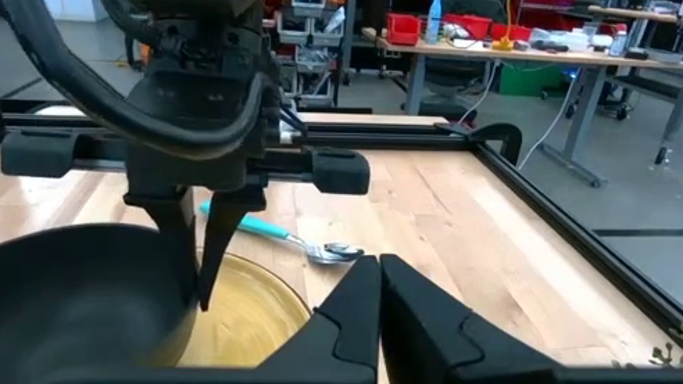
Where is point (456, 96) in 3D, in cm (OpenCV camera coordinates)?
(84.5, -70.8, 333.9)

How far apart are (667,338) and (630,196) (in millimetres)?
2642

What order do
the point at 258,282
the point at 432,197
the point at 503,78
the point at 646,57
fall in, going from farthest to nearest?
1. the point at 503,78
2. the point at 646,57
3. the point at 432,197
4. the point at 258,282

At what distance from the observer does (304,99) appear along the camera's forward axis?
7.483 feet

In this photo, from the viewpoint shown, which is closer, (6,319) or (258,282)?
(6,319)

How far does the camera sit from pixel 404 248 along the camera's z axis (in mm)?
470

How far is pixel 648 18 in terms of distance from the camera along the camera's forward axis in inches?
127.64

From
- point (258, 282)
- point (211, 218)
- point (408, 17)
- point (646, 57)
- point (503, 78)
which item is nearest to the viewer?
point (211, 218)

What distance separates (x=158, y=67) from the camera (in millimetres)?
212

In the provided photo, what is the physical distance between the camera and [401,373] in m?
0.08

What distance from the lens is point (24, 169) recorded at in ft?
0.70

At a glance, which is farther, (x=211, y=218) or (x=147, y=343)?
(x=147, y=343)

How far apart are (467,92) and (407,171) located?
2.98 metres

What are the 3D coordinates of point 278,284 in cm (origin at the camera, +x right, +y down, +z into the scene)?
(-5.3, 7.8, 37.3)

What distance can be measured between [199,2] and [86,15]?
545.5cm

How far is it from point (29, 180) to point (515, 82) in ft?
13.42

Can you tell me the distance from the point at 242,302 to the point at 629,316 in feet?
1.12

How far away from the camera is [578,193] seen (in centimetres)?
259.8

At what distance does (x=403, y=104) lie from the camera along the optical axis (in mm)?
3327

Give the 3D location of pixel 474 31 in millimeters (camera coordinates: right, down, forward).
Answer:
(720, -877, 2456)

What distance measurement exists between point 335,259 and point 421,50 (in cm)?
199.7

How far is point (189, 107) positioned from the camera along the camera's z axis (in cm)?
18.4

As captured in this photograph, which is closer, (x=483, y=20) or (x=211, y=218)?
(x=211, y=218)
